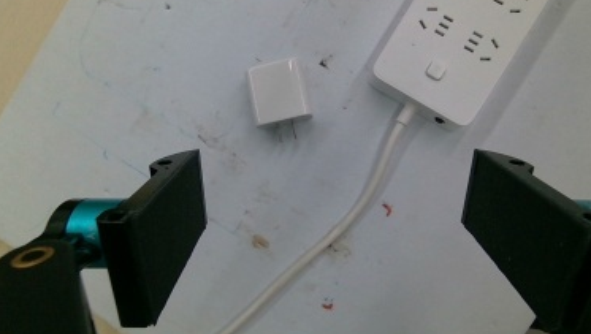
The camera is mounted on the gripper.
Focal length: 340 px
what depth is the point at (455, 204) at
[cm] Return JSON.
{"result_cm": 27.8}
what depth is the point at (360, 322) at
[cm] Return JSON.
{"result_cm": 28.4}
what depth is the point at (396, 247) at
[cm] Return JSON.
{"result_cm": 28.3}
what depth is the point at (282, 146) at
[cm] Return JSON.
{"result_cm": 29.8}
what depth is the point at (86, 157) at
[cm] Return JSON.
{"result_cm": 32.0}
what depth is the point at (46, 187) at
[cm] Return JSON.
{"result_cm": 32.4}
